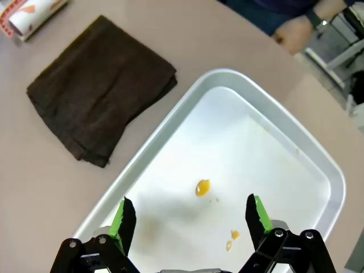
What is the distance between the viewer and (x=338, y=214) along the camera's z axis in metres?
0.25

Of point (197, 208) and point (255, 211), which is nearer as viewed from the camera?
point (255, 211)

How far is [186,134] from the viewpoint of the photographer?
0.26m

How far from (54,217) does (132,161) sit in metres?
0.13

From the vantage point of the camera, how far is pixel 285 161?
0.884ft

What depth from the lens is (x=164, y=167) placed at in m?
0.24

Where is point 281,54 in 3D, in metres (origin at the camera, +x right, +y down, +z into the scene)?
(0.162, -0.143, 0.297)

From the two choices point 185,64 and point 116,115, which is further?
point 185,64

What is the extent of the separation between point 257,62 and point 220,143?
0.14 m

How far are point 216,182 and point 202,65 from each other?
159mm

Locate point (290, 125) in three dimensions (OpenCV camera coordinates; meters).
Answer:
(0.147, -0.021, 0.262)

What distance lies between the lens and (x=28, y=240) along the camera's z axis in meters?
0.20

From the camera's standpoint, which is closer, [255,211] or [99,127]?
[255,211]

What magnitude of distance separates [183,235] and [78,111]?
0.20 meters

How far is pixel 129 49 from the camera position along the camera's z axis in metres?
0.25

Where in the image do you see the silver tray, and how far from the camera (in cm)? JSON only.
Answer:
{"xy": [307, 153], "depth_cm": 27.3}

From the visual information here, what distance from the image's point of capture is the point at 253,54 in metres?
0.29

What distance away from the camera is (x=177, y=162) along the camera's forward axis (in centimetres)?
24.8
